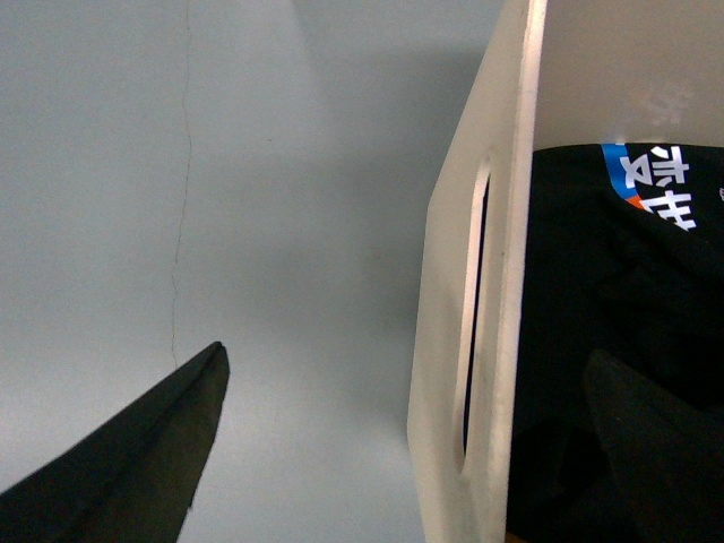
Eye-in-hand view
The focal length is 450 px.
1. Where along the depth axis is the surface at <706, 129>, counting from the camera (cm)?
I'd estimate 27 centimeters.
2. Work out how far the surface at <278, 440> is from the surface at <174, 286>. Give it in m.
About 0.13 meters apart.
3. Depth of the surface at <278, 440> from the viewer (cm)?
Roughly 31 centimeters.
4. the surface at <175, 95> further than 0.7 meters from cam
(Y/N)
N
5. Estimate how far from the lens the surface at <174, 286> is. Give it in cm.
It's roughly 32 centimeters from the lens.
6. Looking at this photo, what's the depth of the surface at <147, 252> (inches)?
Its depth is about 13 inches.
